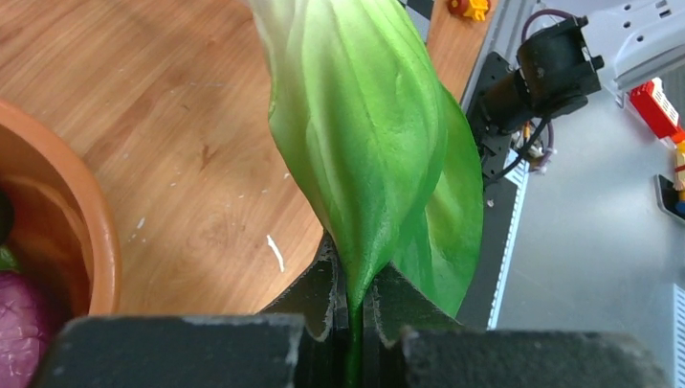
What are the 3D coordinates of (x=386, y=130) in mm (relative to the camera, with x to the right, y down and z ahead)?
(12, -17, 110)

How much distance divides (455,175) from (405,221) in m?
0.061

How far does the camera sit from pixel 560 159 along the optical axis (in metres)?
0.585

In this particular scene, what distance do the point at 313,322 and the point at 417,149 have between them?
61mm

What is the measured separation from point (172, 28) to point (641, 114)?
0.802 metres

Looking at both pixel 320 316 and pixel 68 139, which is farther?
pixel 68 139

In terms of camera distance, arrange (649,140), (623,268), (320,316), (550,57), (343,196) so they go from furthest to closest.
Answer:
(649,140), (623,268), (550,57), (343,196), (320,316)

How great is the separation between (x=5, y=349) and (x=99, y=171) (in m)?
0.177

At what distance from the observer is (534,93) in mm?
442

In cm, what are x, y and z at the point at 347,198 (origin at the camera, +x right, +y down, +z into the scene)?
(0.1, 0.1, 10.2)

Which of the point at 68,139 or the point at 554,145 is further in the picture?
the point at 554,145

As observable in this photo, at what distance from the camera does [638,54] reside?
1.233ft

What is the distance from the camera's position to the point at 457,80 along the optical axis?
528 mm

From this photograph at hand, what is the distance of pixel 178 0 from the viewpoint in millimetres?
382

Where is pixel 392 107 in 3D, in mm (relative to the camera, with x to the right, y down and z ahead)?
(14, -24, 113)

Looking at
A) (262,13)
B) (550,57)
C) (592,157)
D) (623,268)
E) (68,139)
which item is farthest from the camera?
(592,157)

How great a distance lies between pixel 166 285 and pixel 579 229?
1.707ft

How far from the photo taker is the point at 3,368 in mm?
159

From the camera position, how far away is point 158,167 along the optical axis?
332mm

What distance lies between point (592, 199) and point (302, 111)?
0.612m

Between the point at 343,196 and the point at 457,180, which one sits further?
the point at 457,180

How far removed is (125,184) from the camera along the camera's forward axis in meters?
0.318

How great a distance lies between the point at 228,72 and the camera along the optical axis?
0.384 metres
